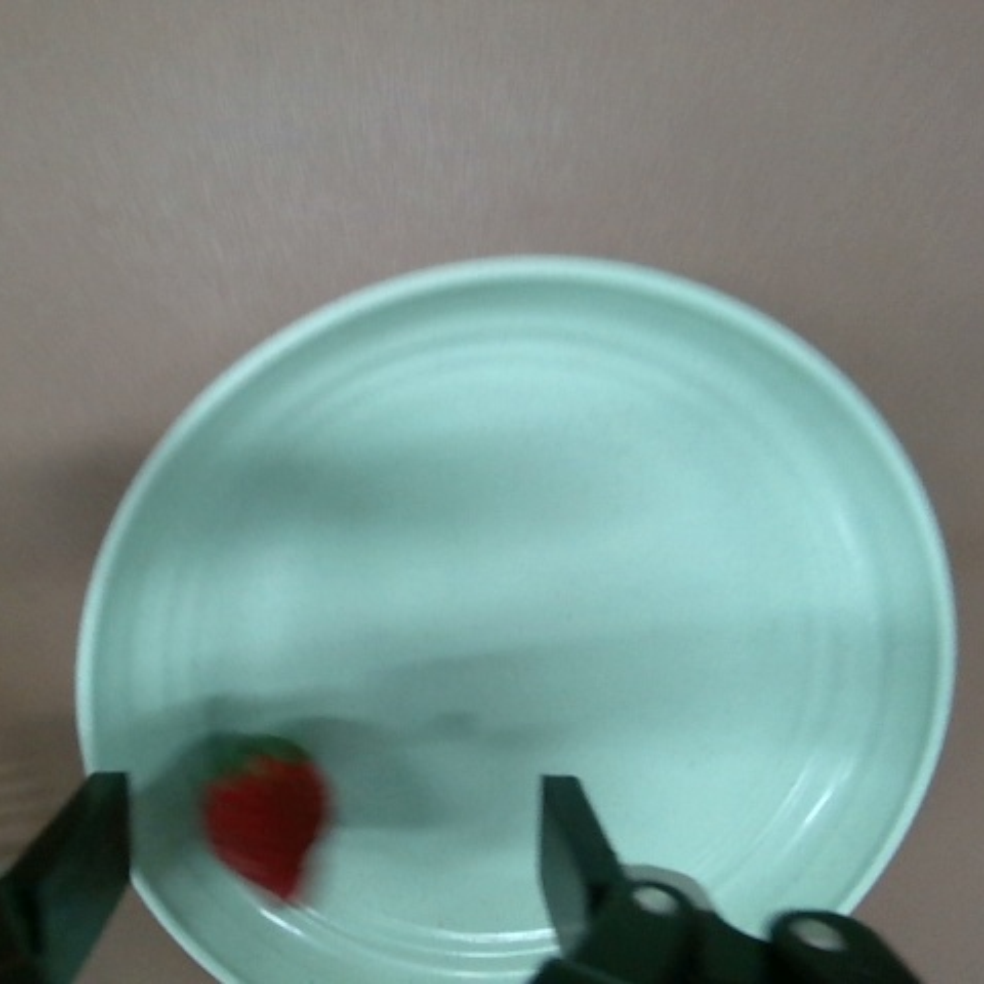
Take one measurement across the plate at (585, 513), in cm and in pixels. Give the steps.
Physical span ≈ 19.1 cm
Edges: (79, 709), (938, 530)
Span in the image = √((938 - 79)² + (709 - 530)²) = 877 px
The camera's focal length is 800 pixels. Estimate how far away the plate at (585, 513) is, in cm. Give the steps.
Depth = focal length · physical span / span in the image = 800 · 19.1 / 877 = 17.4 cm
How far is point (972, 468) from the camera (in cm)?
19.6
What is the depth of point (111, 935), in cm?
21.7
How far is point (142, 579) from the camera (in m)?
0.176
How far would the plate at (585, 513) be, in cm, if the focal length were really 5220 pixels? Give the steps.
Depth = focal length · physical span / span in the image = 5220 · 19.1 / 877 = 113.7 cm
